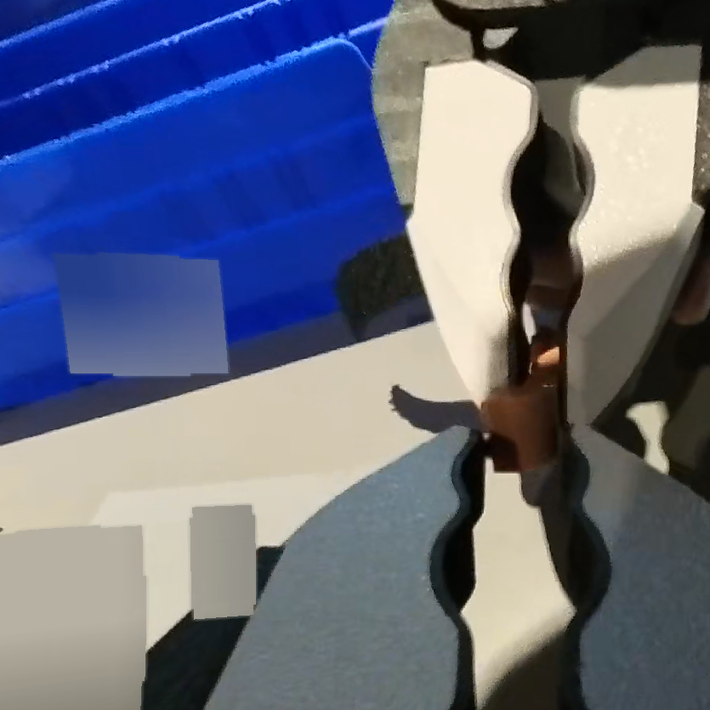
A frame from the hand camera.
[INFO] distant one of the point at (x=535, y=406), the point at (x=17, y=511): the point at (x=17, y=511)
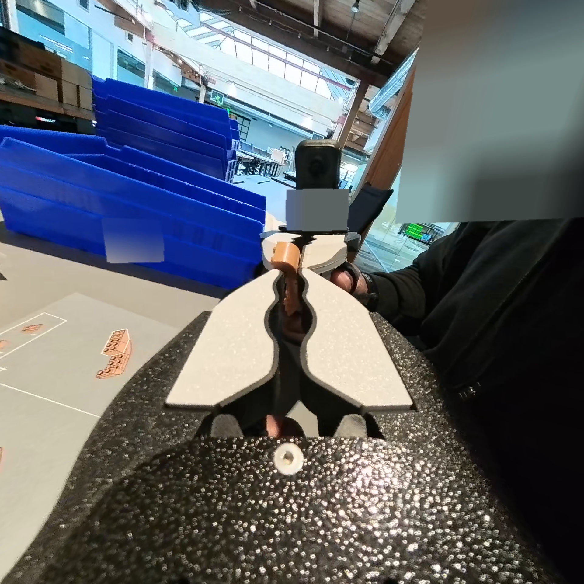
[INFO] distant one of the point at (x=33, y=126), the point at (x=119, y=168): the point at (x=33, y=126)
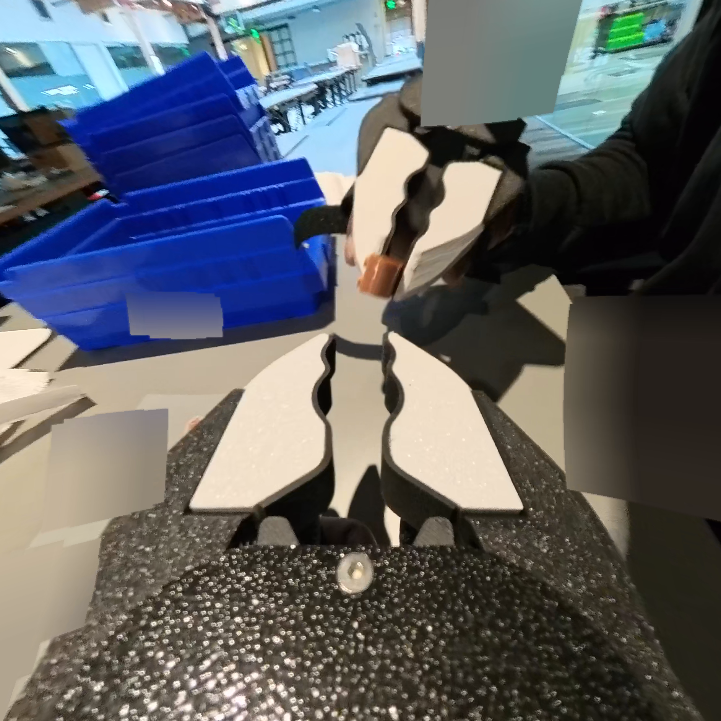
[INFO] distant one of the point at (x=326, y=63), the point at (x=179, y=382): the point at (x=326, y=63)
